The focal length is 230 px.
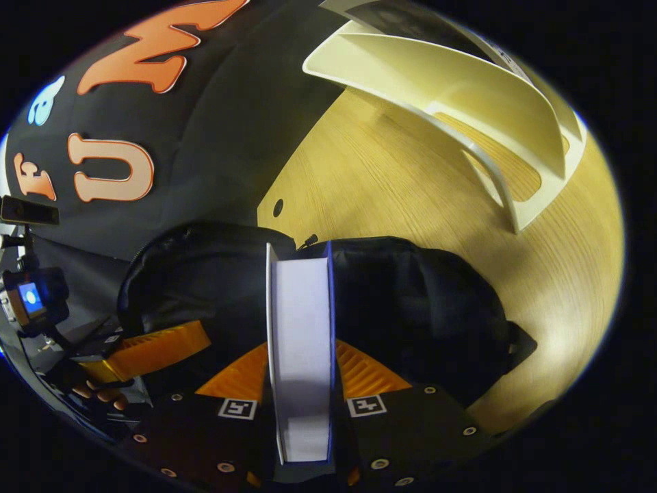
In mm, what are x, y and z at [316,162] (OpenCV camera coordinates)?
(-21, -208, 449)

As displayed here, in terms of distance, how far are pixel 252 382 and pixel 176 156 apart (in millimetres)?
627

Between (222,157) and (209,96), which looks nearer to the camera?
(209,96)

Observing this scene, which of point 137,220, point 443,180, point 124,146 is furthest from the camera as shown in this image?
point 137,220

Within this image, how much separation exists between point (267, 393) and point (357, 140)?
0.40m

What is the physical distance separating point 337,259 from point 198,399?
0.589 feet

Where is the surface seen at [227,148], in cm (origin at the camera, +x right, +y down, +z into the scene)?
(-25.7, -30.2, 48.7)

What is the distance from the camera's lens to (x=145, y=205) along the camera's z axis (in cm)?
54.8

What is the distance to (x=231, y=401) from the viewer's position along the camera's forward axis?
59mm

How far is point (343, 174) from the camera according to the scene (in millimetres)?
360

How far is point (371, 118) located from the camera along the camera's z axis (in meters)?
0.32

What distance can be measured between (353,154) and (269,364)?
360mm

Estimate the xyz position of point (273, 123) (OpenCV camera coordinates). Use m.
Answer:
(-0.125, -0.355, 0.463)

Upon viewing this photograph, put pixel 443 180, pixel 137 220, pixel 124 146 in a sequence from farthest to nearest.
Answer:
pixel 137 220
pixel 124 146
pixel 443 180

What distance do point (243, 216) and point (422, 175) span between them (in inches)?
27.59

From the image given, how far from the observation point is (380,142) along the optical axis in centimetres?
29.8

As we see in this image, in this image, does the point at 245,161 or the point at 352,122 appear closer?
the point at 352,122

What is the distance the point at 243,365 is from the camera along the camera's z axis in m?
0.10

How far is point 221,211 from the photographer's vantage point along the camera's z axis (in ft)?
2.36

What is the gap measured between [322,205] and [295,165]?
23.1 cm

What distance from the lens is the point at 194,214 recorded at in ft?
2.25

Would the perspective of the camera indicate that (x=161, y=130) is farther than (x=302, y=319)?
Yes

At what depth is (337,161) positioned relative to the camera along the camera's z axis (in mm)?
381
